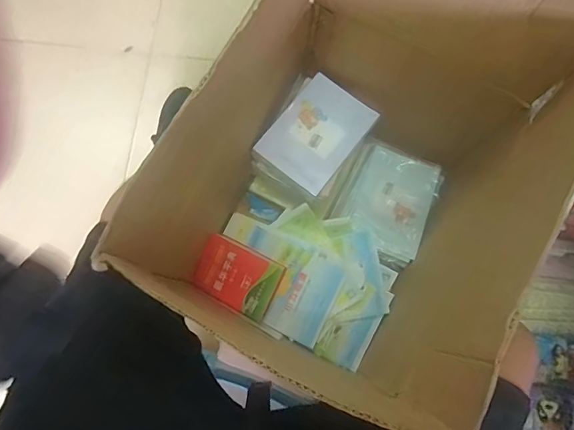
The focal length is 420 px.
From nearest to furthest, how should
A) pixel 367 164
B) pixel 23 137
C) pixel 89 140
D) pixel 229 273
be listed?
1. pixel 229 273
2. pixel 367 164
3. pixel 23 137
4. pixel 89 140

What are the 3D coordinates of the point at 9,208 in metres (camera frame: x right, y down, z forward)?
(-0.645, -0.016, 0.965)

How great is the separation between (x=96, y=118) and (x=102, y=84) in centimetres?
8.9

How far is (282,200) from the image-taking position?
2.446 ft

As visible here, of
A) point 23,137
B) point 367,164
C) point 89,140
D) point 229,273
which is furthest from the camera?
point 89,140

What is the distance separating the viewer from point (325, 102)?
2.255ft

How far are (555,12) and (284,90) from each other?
0.367 metres

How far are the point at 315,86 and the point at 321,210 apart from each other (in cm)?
20.7

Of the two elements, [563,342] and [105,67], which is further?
[105,67]

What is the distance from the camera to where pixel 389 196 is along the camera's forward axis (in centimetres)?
74.9

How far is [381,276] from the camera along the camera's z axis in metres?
0.718

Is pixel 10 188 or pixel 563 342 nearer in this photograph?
pixel 563 342

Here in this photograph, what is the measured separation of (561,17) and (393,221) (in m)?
0.390

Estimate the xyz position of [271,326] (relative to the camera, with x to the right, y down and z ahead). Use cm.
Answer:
(-2.6, 18.8, 70.3)

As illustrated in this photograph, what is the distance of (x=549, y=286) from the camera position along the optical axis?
83.0cm

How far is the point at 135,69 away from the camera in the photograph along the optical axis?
1.105m

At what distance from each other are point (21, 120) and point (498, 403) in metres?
1.030

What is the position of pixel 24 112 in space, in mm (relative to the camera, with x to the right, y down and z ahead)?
(-589, -230, 933)

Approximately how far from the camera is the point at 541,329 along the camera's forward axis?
0.783 m

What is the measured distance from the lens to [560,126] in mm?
501

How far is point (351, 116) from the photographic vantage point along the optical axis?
2.250 ft

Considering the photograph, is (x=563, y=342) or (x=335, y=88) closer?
(x=335, y=88)

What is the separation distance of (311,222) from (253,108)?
0.780 feet
